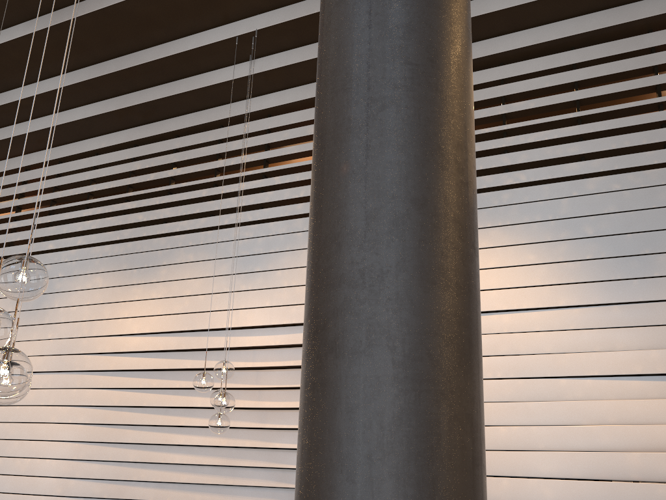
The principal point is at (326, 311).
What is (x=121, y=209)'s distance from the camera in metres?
6.40

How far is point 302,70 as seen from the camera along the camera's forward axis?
223 inches

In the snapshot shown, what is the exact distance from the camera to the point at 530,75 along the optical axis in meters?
5.08

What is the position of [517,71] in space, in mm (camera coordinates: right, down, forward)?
(1694, -2127, 5084)

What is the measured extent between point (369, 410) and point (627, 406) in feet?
11.5

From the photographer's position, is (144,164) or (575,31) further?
(144,164)

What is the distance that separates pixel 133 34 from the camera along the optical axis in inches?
228

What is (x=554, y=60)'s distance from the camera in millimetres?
4972

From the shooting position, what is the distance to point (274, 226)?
5557 mm

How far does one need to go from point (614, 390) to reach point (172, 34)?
5187 mm

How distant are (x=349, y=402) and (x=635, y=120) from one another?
4.55 meters

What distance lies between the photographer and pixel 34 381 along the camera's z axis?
621cm

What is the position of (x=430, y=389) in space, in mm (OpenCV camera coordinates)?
(186, 138, 1019)

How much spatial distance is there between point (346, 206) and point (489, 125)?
6.54 metres

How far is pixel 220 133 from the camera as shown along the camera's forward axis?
20.5 feet

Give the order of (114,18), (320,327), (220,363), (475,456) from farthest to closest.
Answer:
(114,18) → (220,363) → (320,327) → (475,456)

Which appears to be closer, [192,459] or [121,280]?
[192,459]

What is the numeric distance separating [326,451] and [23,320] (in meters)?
6.49

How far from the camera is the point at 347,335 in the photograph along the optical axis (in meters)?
1.06

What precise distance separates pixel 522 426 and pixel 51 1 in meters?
5.86

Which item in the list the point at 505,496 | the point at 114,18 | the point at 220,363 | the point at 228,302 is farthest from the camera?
the point at 114,18

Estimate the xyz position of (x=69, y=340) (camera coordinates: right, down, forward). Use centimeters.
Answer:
(-277, 31, 617)
